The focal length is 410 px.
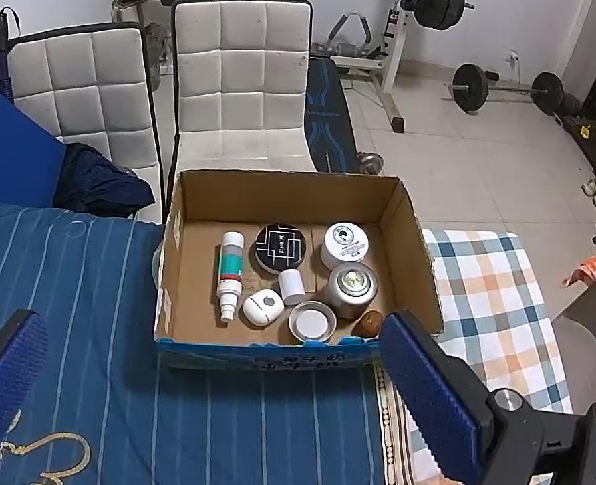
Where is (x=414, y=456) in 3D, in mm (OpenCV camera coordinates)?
(167, 284, 480)

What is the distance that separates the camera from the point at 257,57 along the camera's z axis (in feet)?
3.558

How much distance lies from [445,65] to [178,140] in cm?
201.0

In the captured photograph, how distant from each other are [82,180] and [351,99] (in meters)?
1.643

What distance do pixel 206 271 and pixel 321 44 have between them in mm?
1946

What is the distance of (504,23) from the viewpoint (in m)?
2.161

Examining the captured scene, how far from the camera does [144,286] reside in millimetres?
556

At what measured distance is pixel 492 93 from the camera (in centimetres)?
254.1

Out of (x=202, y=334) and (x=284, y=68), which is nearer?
(x=202, y=334)

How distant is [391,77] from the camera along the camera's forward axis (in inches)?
83.79

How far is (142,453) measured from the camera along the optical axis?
427 millimetres

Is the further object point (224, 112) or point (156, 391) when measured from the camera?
point (224, 112)

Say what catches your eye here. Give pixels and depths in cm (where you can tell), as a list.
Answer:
- round lid (313, 321): 54.8 cm
- brown nut (367, 324): 55.0 cm
- black round tin (280, 247): 59.9 cm
- blue striped cover (176, 475): 42.1 cm
- gold chain (87, 454)
- white round tin (344, 244): 60.3 cm

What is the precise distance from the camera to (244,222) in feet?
2.123

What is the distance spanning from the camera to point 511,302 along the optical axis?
0.643m

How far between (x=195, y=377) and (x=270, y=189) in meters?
0.286

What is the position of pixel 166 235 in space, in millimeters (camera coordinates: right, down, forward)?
(-163, -8, 493)

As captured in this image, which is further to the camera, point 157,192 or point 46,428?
point 157,192
